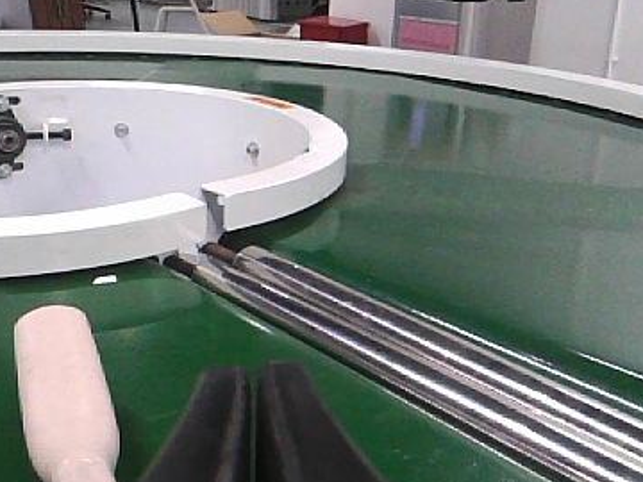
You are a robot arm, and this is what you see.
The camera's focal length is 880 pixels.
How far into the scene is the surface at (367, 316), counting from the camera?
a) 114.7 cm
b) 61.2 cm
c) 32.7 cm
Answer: b
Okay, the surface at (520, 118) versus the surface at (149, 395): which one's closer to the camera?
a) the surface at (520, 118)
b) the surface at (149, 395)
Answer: b
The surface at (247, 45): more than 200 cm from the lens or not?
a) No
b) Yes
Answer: a
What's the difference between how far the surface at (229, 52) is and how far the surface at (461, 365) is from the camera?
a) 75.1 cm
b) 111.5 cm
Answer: b
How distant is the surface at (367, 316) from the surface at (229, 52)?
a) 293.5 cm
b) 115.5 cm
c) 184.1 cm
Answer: b
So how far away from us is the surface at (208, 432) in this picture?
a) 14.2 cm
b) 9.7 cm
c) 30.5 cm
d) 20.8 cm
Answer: b
